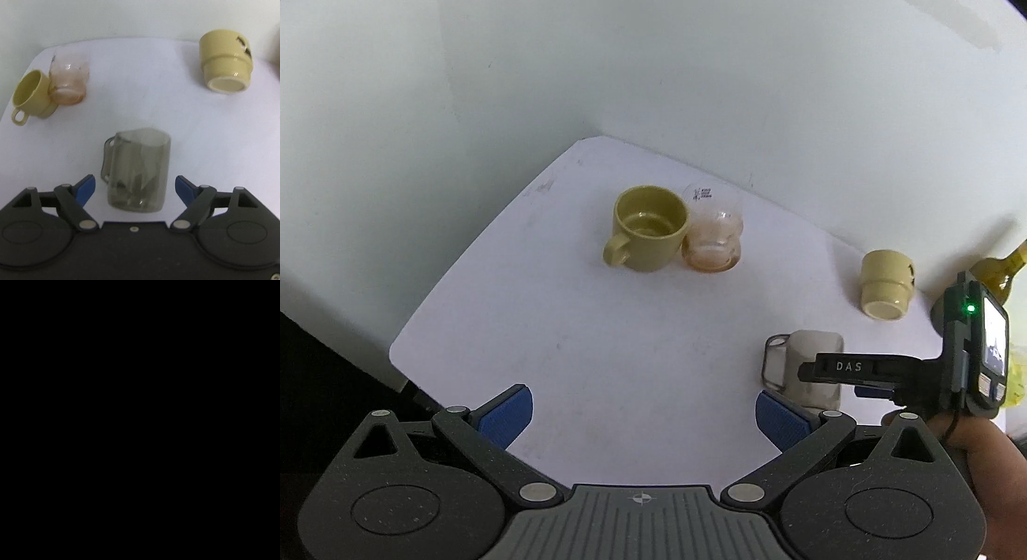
Q: For this photo, is the cream ceramic cup seen at [225, 62] or the white table seen at [130, 90] closer to the camera?
A: cream ceramic cup
Q: How much distance lies between the cream ceramic cup seen at [225, 62] and point [73, 152], point to point (centimetres)? Roughly is fine. Digits only.
A: 27
Q: Is the separation between point [73, 152] and the camera under 60 cm? Yes or no?
A: Yes
Q: If I'm looking through this camera, how far away is the olive-yellow mug seen at [32, 96] (centimetres)? Roughly is fine. Digits only.
A: 22
